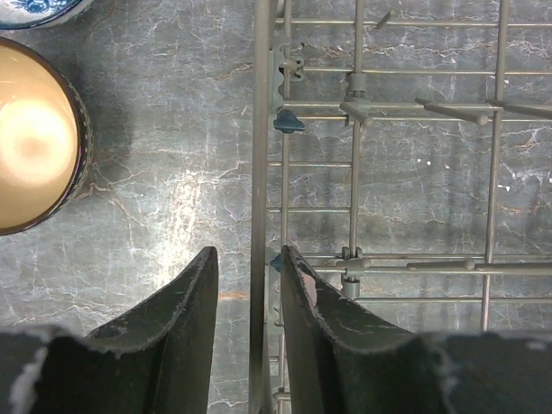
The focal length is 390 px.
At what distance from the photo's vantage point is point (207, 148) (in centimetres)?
27.3

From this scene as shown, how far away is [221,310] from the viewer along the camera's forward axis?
0.286 m

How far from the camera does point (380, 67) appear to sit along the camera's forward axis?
0.274m

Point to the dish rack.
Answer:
[259,124]

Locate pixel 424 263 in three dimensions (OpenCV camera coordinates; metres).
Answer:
(0.106, 0.041, 0.286)

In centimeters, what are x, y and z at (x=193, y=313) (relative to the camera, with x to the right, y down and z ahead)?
(-1.8, 2.4, 8.5)

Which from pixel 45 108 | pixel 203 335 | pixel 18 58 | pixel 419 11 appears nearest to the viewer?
pixel 203 335

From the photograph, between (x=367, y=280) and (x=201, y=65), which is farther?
(x=367, y=280)

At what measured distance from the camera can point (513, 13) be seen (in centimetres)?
27.6

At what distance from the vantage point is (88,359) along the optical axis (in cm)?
3.8

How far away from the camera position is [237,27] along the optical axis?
0.266 meters

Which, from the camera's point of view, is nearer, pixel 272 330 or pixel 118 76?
pixel 118 76

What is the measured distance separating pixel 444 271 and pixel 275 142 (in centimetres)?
15.5

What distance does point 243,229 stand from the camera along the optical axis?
0.280m

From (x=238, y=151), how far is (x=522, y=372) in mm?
251

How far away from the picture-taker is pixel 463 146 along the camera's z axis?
11.17 inches

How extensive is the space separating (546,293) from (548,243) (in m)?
0.037

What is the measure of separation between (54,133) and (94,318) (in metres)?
0.137
